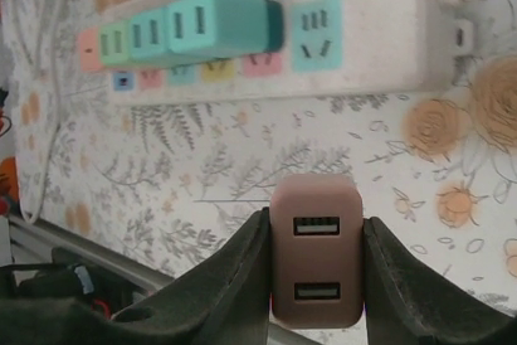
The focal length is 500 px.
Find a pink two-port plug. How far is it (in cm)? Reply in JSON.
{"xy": [317, 271], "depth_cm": 13.3}
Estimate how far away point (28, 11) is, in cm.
60.2
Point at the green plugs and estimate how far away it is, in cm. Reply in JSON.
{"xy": [186, 27], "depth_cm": 23.7}
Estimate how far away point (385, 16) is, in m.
0.213
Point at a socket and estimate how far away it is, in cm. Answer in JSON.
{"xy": [317, 30], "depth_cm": 24.0}
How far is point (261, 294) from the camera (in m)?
0.100
